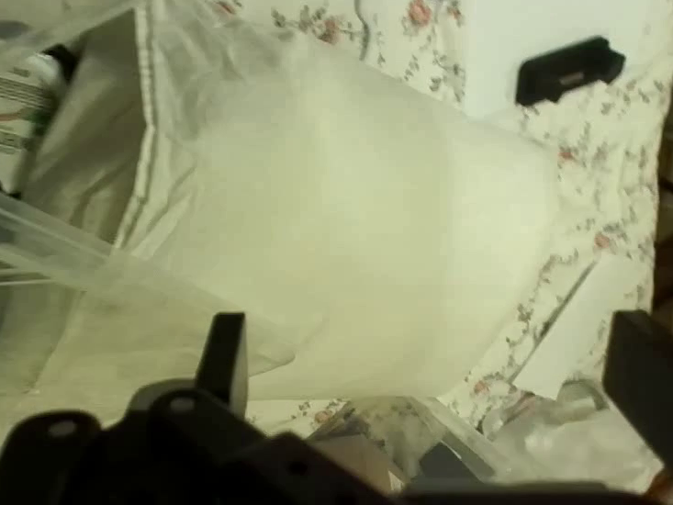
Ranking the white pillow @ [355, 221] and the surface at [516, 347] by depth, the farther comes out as the surface at [516, 347].
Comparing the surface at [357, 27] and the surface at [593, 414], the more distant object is the surface at [593, 414].
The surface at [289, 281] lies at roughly 65 cm from the camera.
